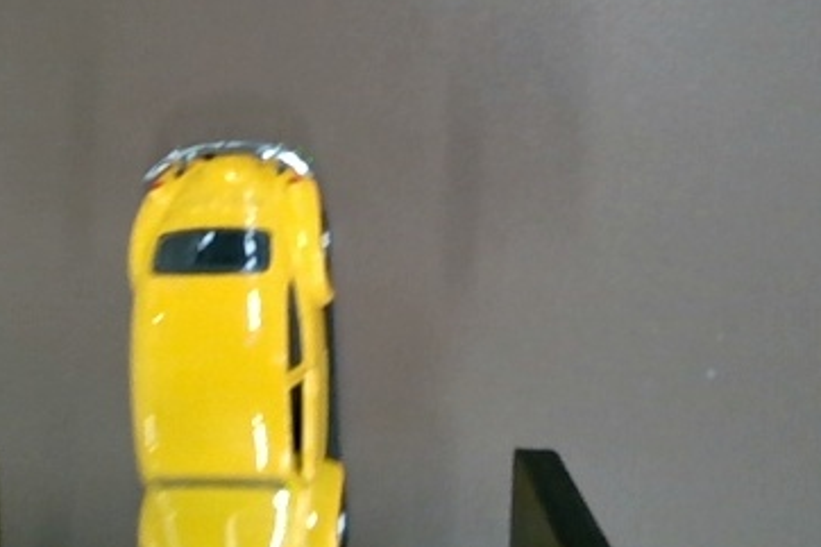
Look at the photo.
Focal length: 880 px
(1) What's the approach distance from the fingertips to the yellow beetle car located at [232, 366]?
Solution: Estimated 1.2 centimetres.
